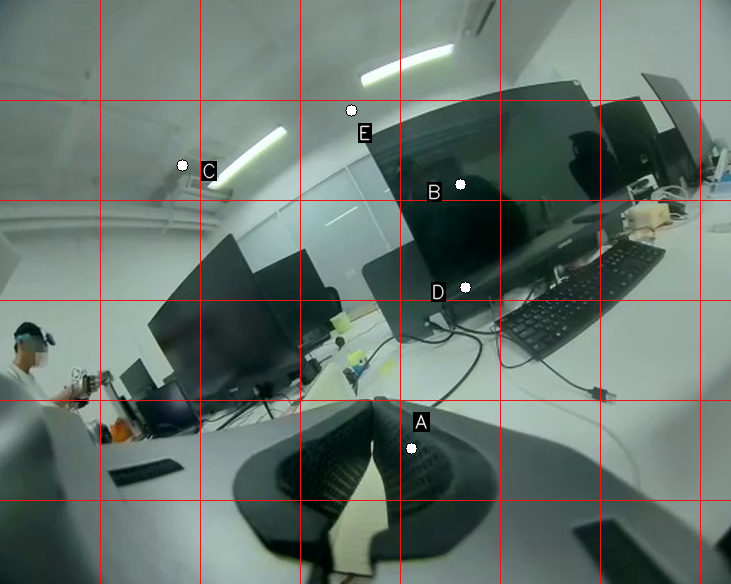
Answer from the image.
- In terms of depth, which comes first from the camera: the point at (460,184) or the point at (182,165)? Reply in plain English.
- the point at (460,184)
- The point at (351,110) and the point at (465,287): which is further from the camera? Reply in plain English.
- It would be the point at (351,110).
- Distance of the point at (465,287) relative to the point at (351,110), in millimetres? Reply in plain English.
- 3725 millimeters or so.
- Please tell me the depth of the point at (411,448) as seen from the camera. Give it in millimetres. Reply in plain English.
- It's 58 millimeters away.
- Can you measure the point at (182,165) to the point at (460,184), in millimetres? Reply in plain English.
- About 3925 millimeters, straight-line.
